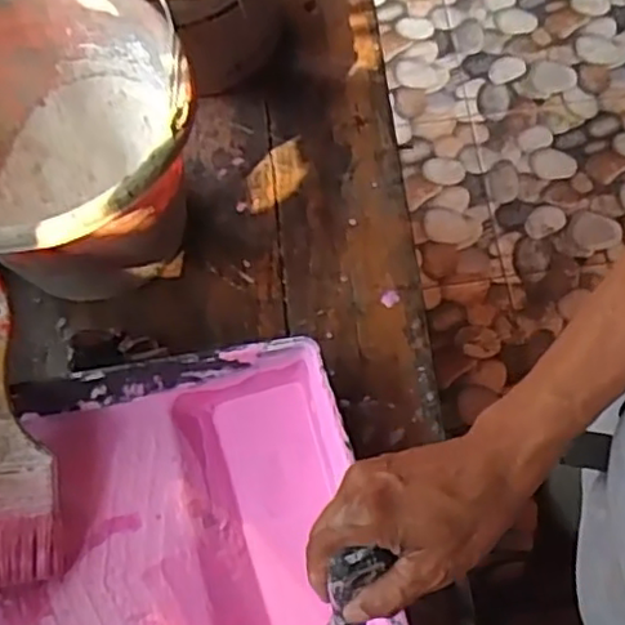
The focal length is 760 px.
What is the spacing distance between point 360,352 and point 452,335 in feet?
2.860

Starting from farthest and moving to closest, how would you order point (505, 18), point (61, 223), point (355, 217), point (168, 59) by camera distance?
point (505, 18), point (355, 217), point (168, 59), point (61, 223)

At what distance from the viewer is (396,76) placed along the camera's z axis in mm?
1818

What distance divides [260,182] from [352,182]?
87mm

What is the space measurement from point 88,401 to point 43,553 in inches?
4.60

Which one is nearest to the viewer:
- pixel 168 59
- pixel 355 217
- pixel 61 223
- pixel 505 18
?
pixel 61 223

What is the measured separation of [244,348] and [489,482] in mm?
259

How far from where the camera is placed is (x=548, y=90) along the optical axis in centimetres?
175.7

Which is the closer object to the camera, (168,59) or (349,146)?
(168,59)

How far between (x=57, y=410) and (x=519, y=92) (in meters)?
1.470

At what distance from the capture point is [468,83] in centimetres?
179.3

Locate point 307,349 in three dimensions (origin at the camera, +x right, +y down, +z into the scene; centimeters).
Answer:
(-0.3, 3.0, 57.9)

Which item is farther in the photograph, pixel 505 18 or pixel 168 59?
pixel 505 18

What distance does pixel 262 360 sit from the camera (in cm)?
58.1

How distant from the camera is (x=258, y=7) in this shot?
76.6 cm

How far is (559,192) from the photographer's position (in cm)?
162.6

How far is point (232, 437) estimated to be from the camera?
612 mm

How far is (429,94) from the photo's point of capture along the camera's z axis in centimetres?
179.1

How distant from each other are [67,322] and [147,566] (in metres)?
0.270

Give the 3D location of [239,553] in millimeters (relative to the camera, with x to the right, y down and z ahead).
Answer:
(-54, 180, 550)

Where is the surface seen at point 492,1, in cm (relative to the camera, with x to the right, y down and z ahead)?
(43.1, -71.8, 190.1)

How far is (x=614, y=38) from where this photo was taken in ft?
5.953

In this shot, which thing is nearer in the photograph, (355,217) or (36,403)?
(36,403)
